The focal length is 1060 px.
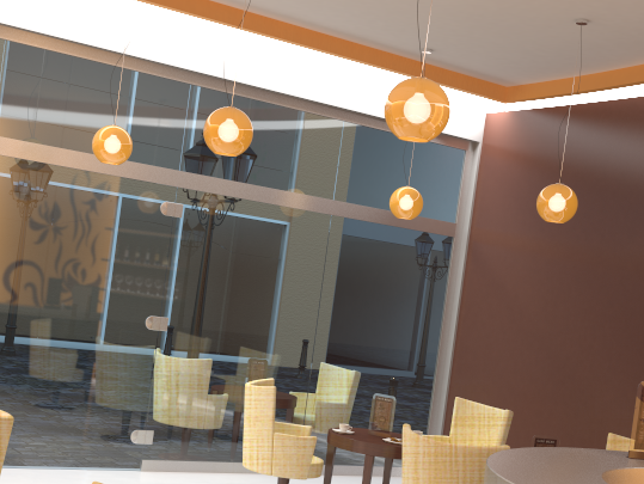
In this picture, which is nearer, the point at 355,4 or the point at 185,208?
the point at 355,4

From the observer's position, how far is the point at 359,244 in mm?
10322

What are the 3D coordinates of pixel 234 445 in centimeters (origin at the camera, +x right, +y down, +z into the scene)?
(-80, 187, 962)

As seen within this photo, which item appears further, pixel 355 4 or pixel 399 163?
pixel 399 163

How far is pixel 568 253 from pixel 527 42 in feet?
6.85

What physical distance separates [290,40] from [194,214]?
5.64 feet

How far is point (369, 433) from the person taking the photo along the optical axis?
27.7ft

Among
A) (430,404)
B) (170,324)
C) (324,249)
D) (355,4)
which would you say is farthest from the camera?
(430,404)

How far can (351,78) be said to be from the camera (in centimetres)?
1011

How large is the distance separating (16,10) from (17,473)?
3655mm

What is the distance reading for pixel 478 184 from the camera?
36.0ft

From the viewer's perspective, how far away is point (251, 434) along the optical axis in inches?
312

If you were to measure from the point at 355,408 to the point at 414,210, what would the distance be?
7.29 feet

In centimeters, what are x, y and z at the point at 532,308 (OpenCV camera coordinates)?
(199, 64, 1010)

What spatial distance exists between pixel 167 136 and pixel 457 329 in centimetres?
371

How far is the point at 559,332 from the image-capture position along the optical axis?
9756 millimetres

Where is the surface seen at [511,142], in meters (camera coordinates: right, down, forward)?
(1.88, -0.98, 10.67)

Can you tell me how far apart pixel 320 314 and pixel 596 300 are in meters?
2.54

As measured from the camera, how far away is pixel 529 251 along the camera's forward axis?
10238mm

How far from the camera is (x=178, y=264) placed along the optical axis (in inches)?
364

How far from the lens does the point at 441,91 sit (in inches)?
190

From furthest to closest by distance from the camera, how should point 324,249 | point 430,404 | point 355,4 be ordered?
point 430,404, point 324,249, point 355,4

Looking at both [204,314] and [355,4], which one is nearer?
[355,4]
